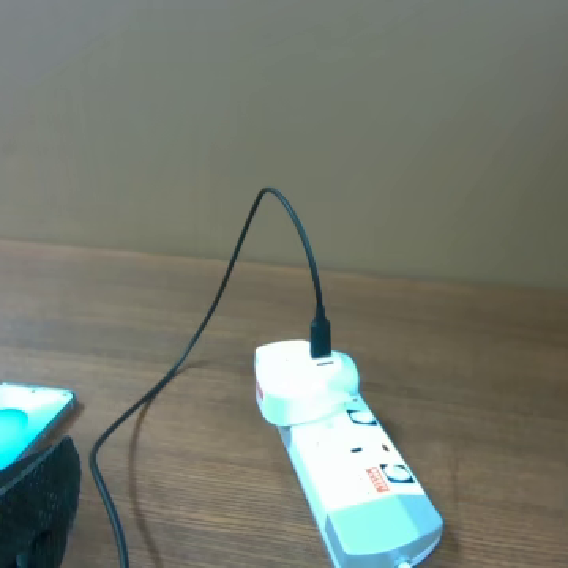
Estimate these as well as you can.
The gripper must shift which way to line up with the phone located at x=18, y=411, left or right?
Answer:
Left
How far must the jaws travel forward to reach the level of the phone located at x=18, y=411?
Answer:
8.7 in
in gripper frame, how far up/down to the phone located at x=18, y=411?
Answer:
6.5 in down
